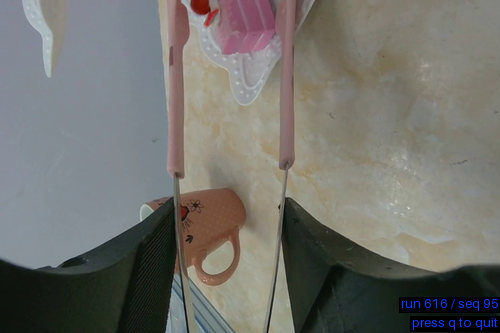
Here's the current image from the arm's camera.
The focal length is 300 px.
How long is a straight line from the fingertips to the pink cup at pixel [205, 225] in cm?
12.4 cm
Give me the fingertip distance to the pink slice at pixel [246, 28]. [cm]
11.2 cm
